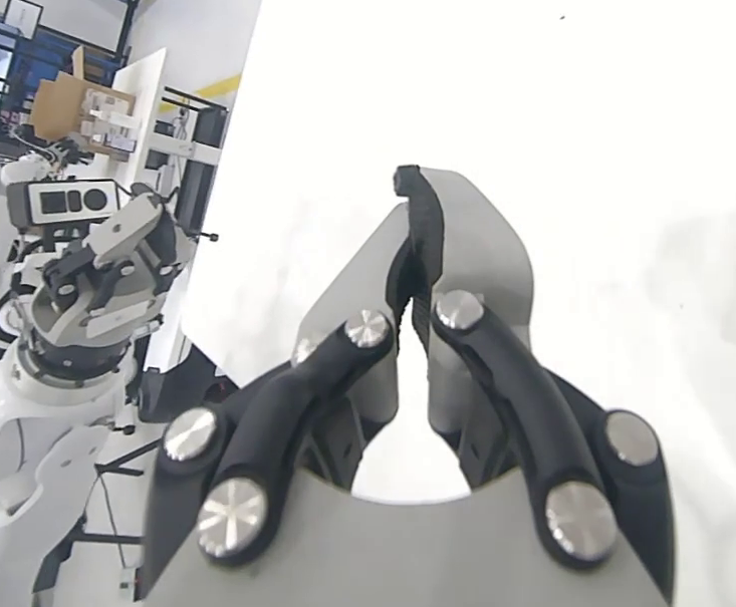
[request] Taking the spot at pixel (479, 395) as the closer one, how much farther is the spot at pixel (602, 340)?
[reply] 14 cm
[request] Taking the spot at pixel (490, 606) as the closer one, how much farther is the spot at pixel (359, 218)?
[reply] 37 cm
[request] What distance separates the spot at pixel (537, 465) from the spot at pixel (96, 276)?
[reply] 32 cm
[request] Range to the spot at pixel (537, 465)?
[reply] 7 cm
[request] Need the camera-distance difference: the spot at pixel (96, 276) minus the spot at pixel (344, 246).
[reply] -13 cm
